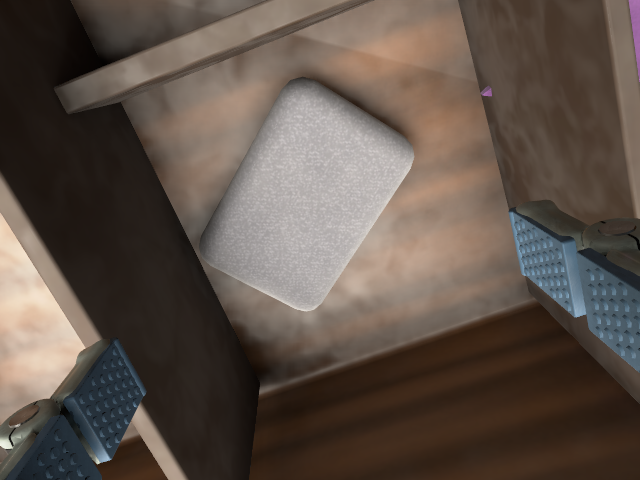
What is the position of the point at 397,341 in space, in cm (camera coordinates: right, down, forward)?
(6.9, 9.0, 44.1)

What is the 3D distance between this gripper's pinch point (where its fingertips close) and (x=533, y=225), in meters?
0.07

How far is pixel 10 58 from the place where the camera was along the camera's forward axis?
0.24m

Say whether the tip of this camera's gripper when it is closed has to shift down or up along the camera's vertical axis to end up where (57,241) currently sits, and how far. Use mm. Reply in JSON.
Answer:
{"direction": "up", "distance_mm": 21}

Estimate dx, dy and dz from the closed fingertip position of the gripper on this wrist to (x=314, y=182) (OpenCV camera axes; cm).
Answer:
(-0.3, -6.3, 18.1)

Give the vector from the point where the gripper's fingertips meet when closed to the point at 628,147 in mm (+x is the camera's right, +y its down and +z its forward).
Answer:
(133, -62, 41)

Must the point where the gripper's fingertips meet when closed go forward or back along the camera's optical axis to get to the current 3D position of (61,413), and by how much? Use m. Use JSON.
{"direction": "back", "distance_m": 0.029}

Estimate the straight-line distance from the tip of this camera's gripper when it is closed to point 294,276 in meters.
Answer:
0.21

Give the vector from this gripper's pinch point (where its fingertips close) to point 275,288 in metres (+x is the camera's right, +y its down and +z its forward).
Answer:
(-0.034, 0.015, 0.210)

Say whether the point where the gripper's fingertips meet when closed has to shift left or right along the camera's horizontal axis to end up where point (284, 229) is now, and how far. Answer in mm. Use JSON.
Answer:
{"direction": "left", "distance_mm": 25}

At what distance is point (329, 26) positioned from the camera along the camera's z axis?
35.0cm

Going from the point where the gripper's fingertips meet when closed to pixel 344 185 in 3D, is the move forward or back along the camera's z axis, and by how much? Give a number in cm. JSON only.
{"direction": "forward", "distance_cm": 18.3}

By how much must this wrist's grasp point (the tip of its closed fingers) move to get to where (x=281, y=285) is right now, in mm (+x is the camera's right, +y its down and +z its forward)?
(-29, 13, 208)

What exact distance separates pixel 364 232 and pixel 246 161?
101 millimetres

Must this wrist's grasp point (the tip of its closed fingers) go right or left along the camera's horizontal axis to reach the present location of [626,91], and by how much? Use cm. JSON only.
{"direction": "right", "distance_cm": 12.7}

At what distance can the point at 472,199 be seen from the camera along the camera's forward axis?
39.8 centimetres

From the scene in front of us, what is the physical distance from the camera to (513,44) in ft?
0.93

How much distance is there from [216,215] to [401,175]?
13.9 cm

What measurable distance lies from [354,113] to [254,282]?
0.478ft

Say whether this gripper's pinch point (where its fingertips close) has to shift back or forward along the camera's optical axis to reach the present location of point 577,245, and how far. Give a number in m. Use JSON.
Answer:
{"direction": "back", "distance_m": 0.039}
